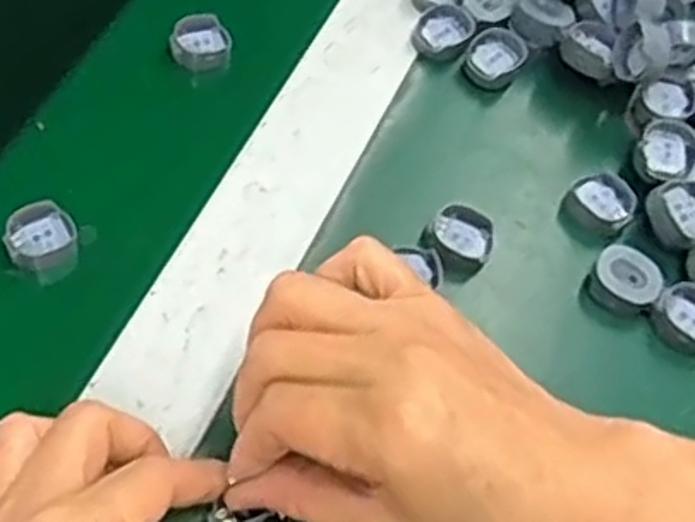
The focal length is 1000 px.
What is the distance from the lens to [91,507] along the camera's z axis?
0.998 ft

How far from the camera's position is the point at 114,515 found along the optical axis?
1.012 ft

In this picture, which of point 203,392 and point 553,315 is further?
point 553,315

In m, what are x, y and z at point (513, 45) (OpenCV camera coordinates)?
(0.081, -0.106, 0.491)

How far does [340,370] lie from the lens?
322mm

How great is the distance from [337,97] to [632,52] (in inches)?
5.48

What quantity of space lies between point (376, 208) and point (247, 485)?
0.150m

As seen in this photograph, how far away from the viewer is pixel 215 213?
1.421 feet

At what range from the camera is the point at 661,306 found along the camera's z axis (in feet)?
1.432

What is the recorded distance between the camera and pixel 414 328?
334 millimetres

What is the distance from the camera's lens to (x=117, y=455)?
348mm

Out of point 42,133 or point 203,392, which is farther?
point 42,133

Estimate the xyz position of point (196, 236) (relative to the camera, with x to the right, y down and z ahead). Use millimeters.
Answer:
(-65, -11, 426)

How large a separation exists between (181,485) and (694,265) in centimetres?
24.1

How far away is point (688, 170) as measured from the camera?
1.536 ft

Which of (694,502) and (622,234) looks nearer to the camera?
(694,502)

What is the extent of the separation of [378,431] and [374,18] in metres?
0.263

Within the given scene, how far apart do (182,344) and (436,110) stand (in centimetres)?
16.8

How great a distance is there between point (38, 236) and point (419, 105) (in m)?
0.186

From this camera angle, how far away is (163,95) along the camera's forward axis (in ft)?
1.593

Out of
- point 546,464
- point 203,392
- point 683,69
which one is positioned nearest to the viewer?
point 546,464

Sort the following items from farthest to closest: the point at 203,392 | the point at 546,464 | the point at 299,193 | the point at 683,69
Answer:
the point at 683,69 → the point at 299,193 → the point at 203,392 → the point at 546,464

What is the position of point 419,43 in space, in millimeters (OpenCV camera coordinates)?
(36, -107, 491)
